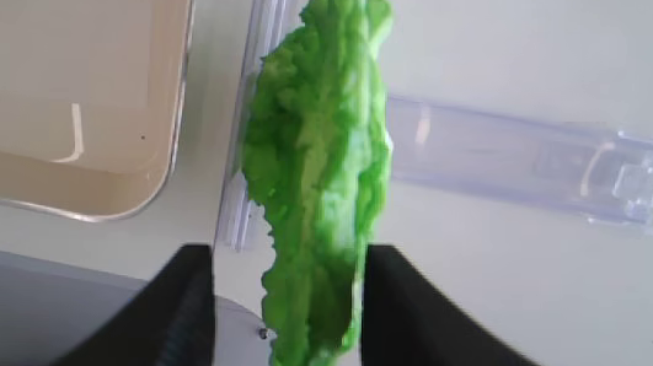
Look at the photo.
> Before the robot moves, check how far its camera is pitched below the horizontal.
69°.
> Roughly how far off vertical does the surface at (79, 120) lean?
90°.
